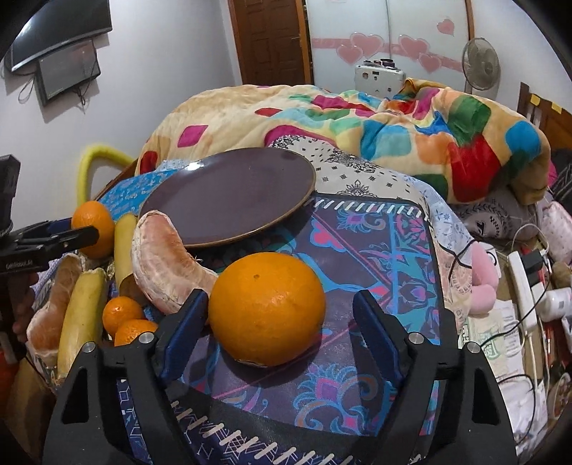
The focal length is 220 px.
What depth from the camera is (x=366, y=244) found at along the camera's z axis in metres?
0.16

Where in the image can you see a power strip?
(521, 289)

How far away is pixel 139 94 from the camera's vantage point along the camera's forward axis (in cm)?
106.3

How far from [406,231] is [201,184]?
0.23 metres

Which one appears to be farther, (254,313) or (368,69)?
(368,69)

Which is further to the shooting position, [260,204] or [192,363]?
[260,204]

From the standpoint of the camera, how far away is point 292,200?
0.19 metres

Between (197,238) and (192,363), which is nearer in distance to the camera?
(192,363)

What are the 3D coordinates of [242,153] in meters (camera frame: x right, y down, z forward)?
(-0.051, -0.115, 0.286)

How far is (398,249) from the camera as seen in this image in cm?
15.3

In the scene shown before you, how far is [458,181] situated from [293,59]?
7.829ft

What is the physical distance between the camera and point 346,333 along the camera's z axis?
117mm

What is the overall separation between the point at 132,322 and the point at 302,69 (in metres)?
2.64

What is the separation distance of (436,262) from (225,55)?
2.84m

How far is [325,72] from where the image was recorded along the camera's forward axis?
1.48m

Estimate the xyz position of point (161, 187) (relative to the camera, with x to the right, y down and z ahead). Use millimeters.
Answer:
(-149, -63, 246)

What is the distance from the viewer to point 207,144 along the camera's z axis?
1.621 ft

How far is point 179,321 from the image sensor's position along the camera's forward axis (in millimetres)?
82
